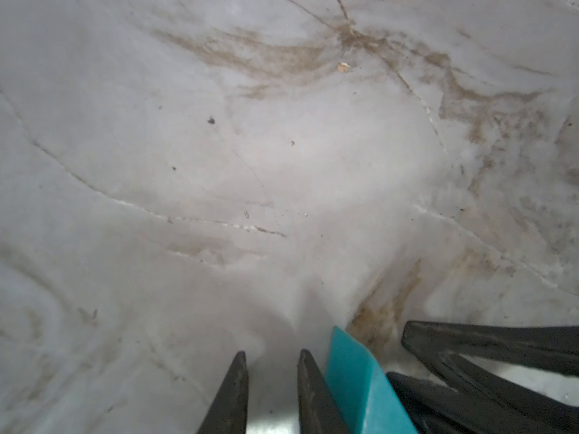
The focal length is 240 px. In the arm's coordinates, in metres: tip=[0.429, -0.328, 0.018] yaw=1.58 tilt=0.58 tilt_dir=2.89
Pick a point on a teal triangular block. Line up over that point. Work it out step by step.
Teal triangular block: pixel (353, 378)
Spot straight below the gripper: (271, 360)
Error right in the image ~ 0.024 m
Error up in the image ~ 0.001 m
Image right, in the arm's axes = (cos(yaw), sin(yaw)) = (cos(1.58), sin(1.58)) = (-0.009, 1.000)
Image up, in the arm's axes = (-sin(yaw), cos(yaw)) = (-1.000, -0.009)
Move = error right * image right + error up * image up = 0.024 * (-0.009, 1.000) + 0.001 * (-1.000, -0.009) = (-0.001, 0.024) m
New position = tip + move = (0.429, -0.328) + (-0.001, 0.024) = (0.428, -0.304) m
Distance to move = sqrt((-0.001)**2 + 0.024**2) = 0.024 m
Lined up before moving (within 0.02 m)? 0.024 >= 0.02, so no
